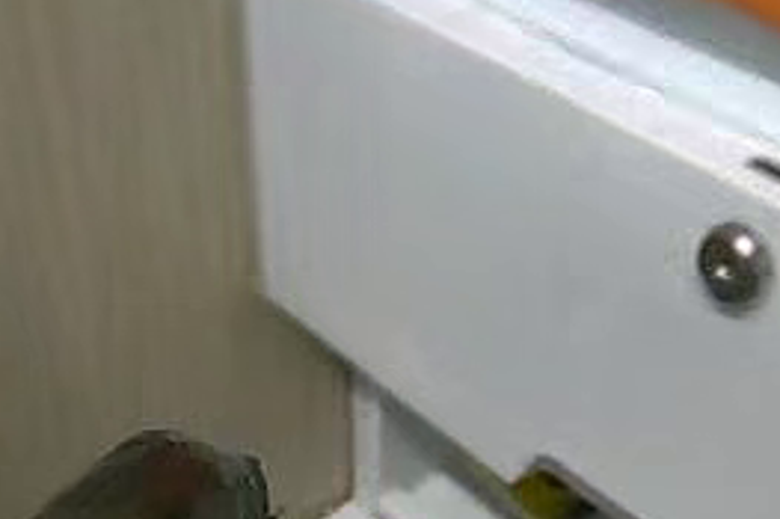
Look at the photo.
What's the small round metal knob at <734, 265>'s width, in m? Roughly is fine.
0.02 meters
